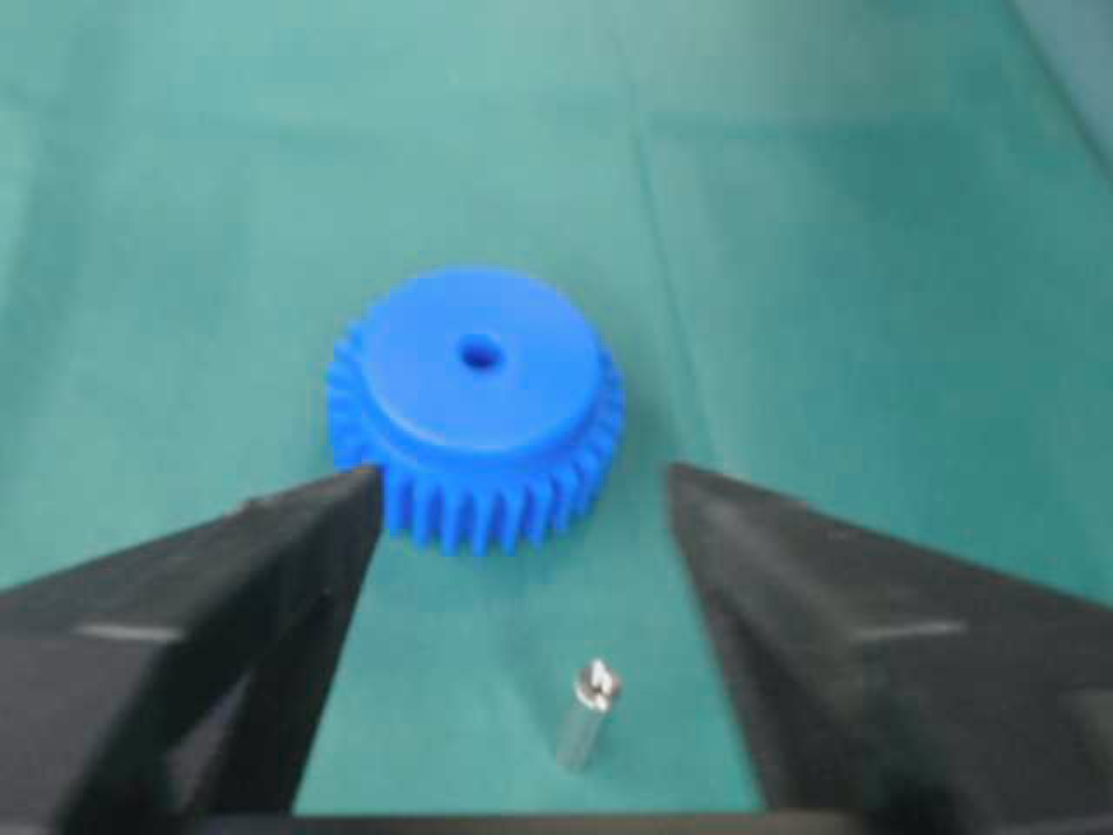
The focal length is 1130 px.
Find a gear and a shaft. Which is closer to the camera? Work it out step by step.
Gear: at (477, 407), depth: about 31.1 cm
Shaft: at (585, 714), depth: about 26.4 cm
Depths: 26.4 < 31.1
Closer to the camera: shaft
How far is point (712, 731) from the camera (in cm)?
30.3
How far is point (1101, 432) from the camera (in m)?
0.376
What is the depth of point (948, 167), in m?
0.447
